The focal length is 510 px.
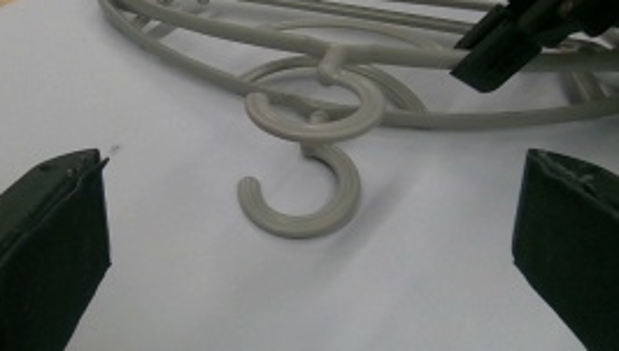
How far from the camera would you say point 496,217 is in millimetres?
267

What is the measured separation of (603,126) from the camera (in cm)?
31.0

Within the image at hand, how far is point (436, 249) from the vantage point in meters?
0.254

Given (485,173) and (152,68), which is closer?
(485,173)

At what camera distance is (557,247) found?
90 millimetres

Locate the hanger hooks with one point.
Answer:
(306, 101)

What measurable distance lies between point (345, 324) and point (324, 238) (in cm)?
4.5

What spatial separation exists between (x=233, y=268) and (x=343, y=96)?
0.137 metres

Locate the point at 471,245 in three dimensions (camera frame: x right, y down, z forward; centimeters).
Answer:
(7.7, 3.3, 25.5)

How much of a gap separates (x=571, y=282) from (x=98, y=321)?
199 millimetres

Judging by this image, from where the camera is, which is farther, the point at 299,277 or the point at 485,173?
the point at 485,173

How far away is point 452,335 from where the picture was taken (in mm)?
226

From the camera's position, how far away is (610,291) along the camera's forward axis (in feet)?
0.260

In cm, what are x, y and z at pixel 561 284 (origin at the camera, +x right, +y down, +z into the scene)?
(4.2, 1.8, 9.0)

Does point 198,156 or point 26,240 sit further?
point 198,156

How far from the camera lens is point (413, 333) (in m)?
0.226

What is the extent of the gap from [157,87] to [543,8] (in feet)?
0.746

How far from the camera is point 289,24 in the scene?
372 millimetres
